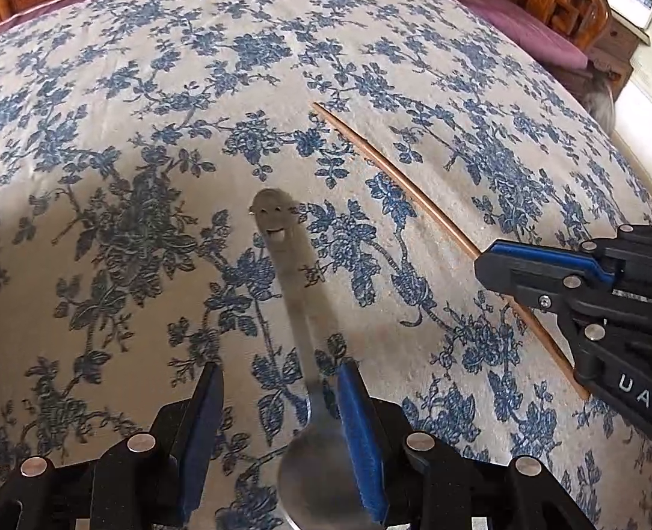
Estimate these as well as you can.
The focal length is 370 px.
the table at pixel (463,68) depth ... 0.303 meters
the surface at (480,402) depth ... 0.147 meters
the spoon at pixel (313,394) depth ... 0.139 meters
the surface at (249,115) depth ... 0.217 meters
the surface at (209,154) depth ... 0.196 meters
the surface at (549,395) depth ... 0.153 meters
